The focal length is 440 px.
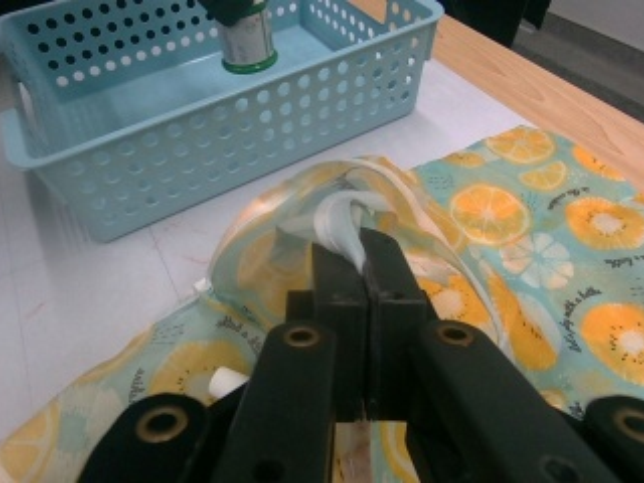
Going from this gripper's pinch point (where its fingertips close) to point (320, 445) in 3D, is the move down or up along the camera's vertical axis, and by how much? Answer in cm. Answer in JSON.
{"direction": "down", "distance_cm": 1.8}

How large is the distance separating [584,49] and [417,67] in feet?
5.207

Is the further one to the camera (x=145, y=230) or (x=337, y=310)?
(x=145, y=230)

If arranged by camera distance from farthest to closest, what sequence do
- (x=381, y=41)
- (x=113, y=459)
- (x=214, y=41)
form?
(x=214, y=41) > (x=381, y=41) > (x=113, y=459)

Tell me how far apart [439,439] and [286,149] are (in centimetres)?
27.1

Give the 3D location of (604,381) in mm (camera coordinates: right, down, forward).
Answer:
(142, 70, 222)

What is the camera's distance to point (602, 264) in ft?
0.851

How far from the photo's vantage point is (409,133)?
351 mm

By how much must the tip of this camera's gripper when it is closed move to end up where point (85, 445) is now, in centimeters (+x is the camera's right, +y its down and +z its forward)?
(-11.6, 8.9, 8.7)

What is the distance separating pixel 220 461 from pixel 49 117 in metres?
0.378

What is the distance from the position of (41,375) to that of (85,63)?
11.27 inches

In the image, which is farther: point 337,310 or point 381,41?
point 381,41

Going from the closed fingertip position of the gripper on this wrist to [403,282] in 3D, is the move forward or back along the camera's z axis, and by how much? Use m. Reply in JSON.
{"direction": "back", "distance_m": 0.027}

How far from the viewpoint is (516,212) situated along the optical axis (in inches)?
11.42

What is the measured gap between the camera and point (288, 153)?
322 mm

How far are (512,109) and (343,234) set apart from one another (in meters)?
0.350

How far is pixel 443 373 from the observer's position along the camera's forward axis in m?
0.065

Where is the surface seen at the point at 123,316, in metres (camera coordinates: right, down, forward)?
(-0.120, 0.046, 0.262)

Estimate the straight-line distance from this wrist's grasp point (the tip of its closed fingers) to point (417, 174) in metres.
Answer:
0.218

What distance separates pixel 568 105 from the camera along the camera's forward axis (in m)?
0.395

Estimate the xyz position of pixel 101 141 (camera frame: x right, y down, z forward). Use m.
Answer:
(-0.121, -0.055, 0.236)

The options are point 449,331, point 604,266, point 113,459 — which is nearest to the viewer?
point 113,459

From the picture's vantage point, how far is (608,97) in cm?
139.3

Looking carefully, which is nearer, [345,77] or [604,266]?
[604,266]

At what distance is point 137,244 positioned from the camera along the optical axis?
29.5 cm

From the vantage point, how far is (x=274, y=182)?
1.063ft
